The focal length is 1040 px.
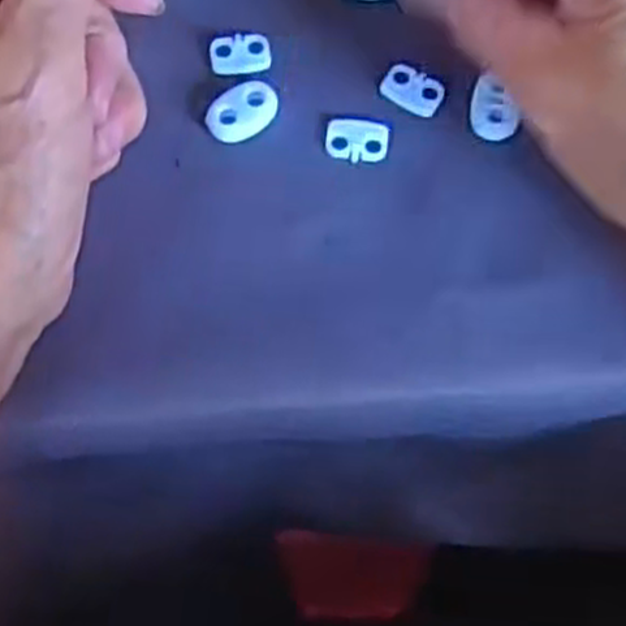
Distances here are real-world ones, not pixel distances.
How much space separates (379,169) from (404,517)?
13.8 cm

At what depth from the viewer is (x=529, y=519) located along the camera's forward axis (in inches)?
15.27

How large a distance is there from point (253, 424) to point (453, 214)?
8.5cm

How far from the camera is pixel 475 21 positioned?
0.273m

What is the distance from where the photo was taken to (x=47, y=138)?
242 mm

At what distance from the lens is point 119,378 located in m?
0.297

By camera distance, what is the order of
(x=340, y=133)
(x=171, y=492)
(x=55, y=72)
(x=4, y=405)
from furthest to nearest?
1. (x=171, y=492)
2. (x=340, y=133)
3. (x=4, y=405)
4. (x=55, y=72)

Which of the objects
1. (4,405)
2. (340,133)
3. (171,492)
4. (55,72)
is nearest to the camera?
(55,72)

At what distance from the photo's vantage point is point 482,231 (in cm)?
30.3

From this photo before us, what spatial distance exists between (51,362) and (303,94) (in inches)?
4.37

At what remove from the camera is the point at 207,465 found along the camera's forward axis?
0.354 meters

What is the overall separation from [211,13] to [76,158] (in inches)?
3.75

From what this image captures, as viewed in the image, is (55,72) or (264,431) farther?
(264,431)

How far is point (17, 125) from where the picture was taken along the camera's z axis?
238 mm

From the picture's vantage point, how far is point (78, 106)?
25.0cm

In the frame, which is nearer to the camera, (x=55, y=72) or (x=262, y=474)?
(x=55, y=72)

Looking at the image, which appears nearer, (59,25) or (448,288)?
(59,25)

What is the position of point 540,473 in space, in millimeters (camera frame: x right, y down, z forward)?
(81, 57, 380)

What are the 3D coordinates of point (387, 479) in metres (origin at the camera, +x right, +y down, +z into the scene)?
(0.026, 0.059, 0.377)

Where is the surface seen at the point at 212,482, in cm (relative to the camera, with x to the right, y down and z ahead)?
(-3.4, 5.7, 35.6)

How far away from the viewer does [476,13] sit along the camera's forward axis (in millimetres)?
273

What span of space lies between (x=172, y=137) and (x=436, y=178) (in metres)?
0.080

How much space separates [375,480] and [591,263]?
121 millimetres
